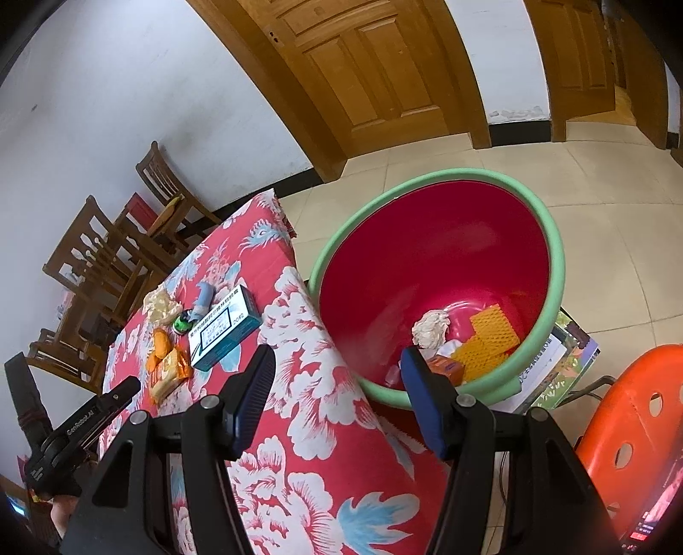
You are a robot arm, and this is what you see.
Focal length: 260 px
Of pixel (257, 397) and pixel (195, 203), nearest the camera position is pixel (257, 397).
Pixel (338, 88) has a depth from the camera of 1144 millimeters.
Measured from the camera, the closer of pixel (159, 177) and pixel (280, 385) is pixel (280, 385).
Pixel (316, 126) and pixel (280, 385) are 1467 millimeters apart.
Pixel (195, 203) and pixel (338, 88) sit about 1263 millimeters from each other.
